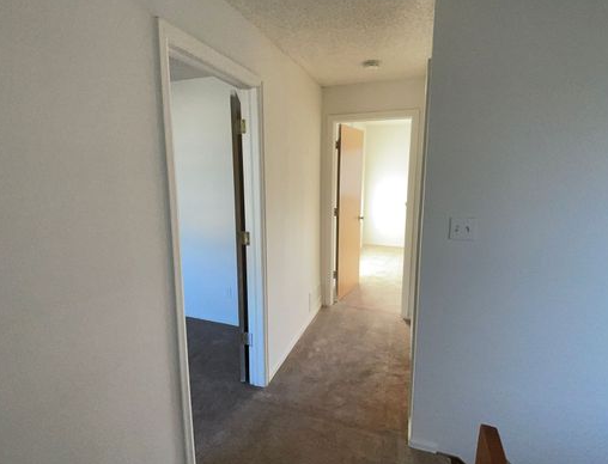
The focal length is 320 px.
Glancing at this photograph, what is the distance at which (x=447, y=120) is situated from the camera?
4.94 feet

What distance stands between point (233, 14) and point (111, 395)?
1.80 m

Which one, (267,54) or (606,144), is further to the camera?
(267,54)

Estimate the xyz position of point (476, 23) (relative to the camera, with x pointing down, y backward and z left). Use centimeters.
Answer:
(-93, -141, -77)

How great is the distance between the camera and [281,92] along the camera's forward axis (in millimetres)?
2300

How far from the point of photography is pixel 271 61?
209 cm

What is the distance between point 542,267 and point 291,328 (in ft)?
6.23

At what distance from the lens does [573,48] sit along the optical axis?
4.43 feet

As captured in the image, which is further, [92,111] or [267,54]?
[267,54]

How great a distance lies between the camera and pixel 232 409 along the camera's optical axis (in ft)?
6.94

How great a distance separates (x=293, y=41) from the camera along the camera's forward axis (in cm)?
209

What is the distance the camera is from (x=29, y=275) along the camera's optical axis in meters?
0.81

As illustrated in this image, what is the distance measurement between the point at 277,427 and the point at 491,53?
2281 millimetres

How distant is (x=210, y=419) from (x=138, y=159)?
1704mm

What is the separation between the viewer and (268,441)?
187 centimetres

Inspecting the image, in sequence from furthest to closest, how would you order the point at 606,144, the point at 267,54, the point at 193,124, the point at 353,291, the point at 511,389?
the point at 353,291 → the point at 193,124 → the point at 267,54 → the point at 511,389 → the point at 606,144

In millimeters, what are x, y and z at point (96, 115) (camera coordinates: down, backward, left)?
(-362, -949, 643)

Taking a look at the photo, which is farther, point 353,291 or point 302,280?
point 353,291

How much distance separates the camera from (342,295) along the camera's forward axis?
13.1ft

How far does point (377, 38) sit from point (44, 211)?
2099 millimetres

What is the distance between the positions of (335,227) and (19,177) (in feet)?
10.0

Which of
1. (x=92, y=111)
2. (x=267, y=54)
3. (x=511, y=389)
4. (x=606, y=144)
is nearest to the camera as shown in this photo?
(x=92, y=111)

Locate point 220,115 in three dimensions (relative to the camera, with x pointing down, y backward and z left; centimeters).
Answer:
(-107, -283, 76)
